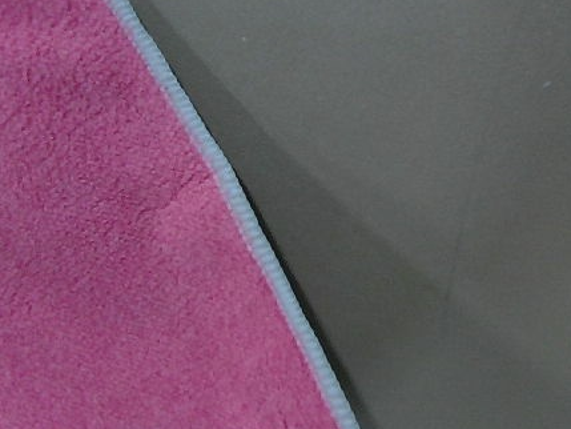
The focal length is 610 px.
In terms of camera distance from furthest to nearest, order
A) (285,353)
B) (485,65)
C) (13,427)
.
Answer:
(13,427), (285,353), (485,65)

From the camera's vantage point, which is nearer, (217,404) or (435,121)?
(435,121)

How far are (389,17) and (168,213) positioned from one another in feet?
0.30

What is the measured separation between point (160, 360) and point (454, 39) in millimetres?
138

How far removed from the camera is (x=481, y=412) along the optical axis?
190mm

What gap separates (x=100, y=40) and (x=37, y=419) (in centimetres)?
13.1

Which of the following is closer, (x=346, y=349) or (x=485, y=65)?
(x=485, y=65)

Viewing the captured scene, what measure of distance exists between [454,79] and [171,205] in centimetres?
9.8

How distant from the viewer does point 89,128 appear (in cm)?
20.6

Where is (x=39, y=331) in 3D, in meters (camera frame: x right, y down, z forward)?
(-0.084, 0.040, 0.219)

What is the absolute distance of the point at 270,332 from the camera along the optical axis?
0.650ft

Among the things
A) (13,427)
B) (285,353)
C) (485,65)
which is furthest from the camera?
(13,427)

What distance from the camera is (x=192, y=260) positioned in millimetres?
202

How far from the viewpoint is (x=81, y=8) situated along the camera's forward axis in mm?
204

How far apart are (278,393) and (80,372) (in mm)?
69

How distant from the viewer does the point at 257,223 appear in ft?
0.65

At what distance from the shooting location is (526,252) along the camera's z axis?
0.18 meters

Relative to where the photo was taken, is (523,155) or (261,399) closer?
(523,155)

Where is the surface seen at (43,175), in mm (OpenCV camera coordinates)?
(-81, -13, 212)

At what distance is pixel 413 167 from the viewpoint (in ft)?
0.61

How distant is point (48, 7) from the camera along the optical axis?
207mm

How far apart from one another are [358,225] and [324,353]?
0.137ft

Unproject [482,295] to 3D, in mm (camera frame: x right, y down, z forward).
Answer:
(60, 25, 185)
